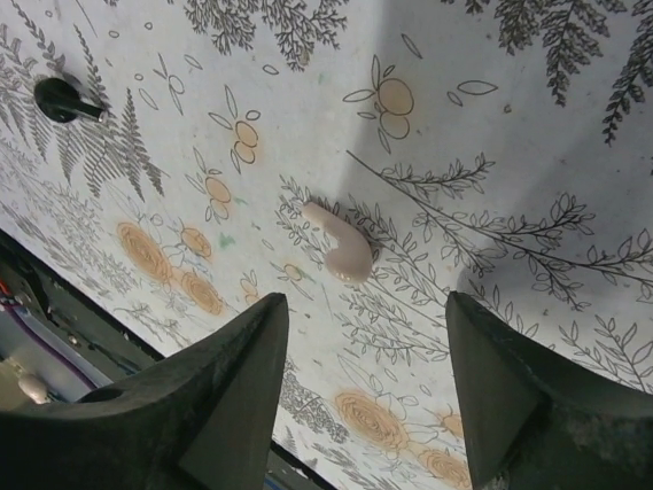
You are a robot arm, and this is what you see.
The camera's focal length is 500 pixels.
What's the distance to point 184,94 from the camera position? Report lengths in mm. Roughly 175 mm.
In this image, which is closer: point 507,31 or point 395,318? Point 507,31.
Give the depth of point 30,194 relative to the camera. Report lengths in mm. Looks like 325 mm.
